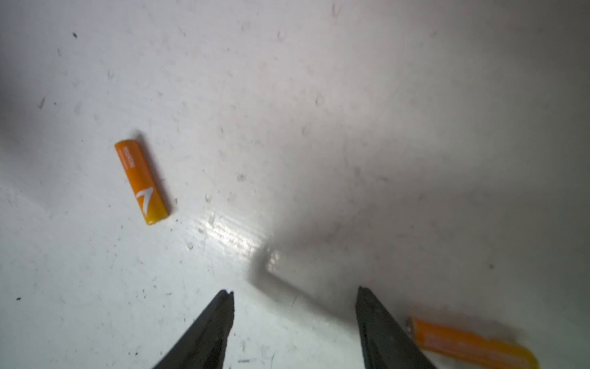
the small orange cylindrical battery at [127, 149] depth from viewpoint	10 centimeters.
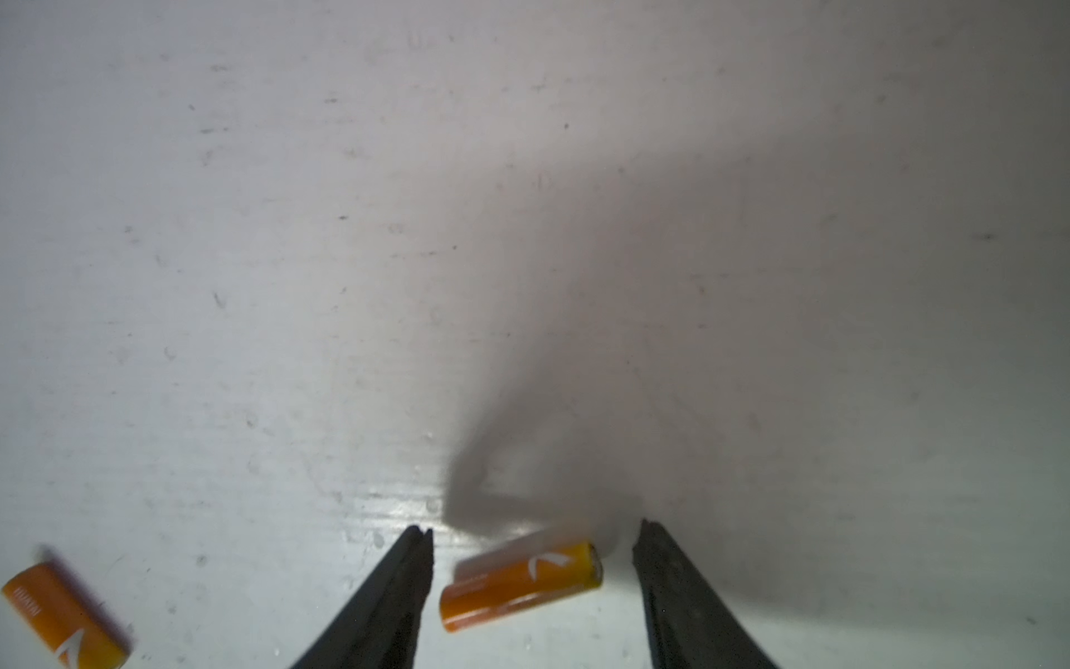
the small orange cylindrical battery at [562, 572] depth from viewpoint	9 centimeters.
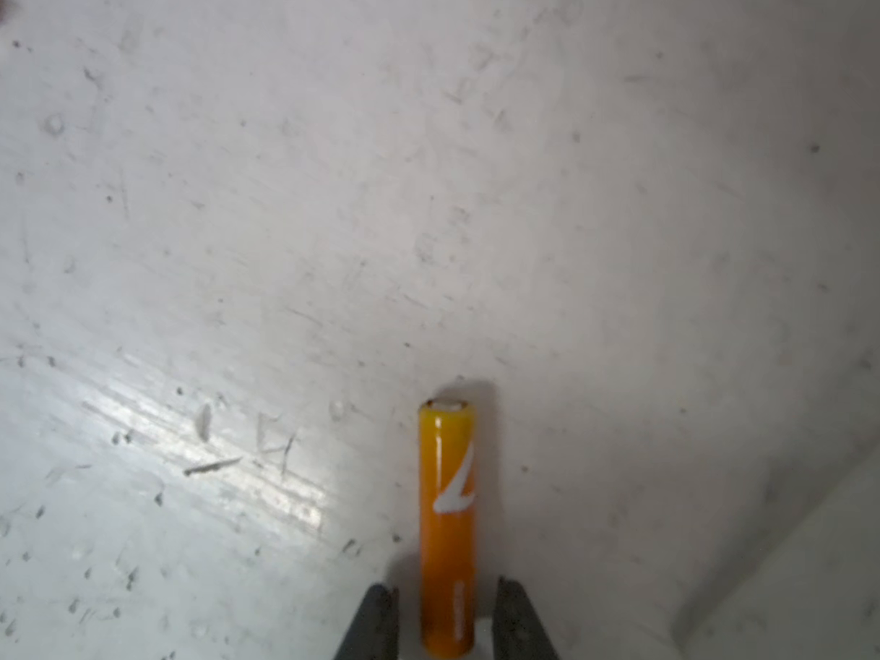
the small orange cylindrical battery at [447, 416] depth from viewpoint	9 centimeters.
